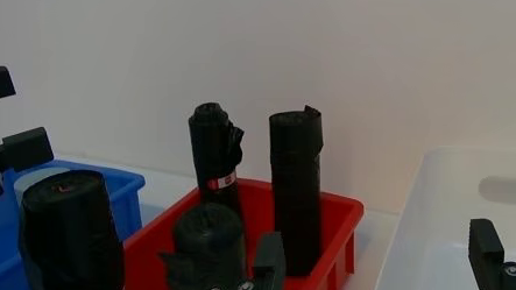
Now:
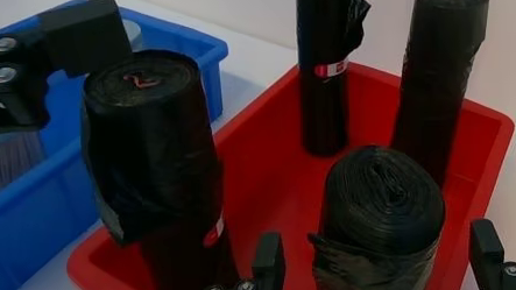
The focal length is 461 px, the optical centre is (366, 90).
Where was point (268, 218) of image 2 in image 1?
out of view
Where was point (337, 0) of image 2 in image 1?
[219, 130]
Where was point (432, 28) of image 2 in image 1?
[282, 140]
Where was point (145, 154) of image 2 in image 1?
[63, 235]
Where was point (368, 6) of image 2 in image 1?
[242, 132]
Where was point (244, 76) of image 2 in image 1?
[161, 205]
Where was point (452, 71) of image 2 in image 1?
[302, 169]
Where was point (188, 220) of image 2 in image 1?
[95, 289]
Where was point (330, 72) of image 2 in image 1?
[220, 185]
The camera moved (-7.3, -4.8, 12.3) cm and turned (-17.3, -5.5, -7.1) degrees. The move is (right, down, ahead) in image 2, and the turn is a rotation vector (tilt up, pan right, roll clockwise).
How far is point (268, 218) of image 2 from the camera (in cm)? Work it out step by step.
Match in image 1: out of view, so can't triangulate
Estimated depth ≈ 33.6 cm
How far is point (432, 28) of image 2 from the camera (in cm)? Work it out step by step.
Match in image 1: (282, 140)
Lens distortion: small
Corrected for the turn = (282, 140) rotated by (17.3, 5.5, 7.1) degrees = (329, -8)
Disparity in x = 329 - 432 = -103 px
Pixels from centre = 329 - 366 = -37 px
Depth = (focal length * move right - pixels from centre * move ahead) / disparity = (461 * (-7.3) - (-37) * 12.3) / (-103) = (-3365.3 - (-455.1)) / (-103) = -2910.2 / (-103) = 28.3 cm
